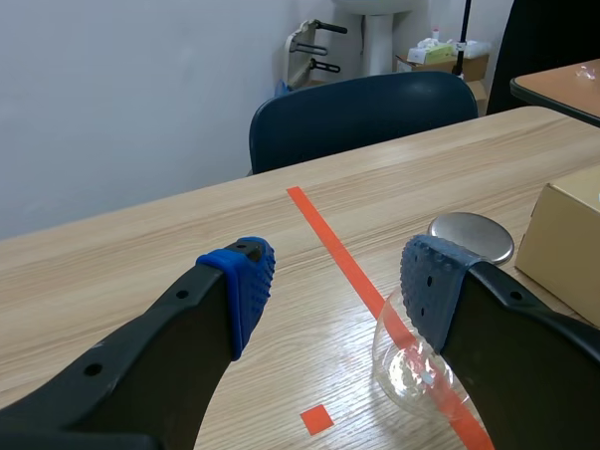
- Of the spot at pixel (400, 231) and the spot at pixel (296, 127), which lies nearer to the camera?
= spot at pixel (400, 231)
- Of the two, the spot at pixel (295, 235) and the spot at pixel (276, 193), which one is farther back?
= spot at pixel (276, 193)
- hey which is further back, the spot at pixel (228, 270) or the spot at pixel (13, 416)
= spot at pixel (228, 270)
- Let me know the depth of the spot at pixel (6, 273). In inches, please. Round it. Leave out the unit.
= 18
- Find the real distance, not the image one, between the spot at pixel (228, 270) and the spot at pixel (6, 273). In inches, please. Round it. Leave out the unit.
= 19
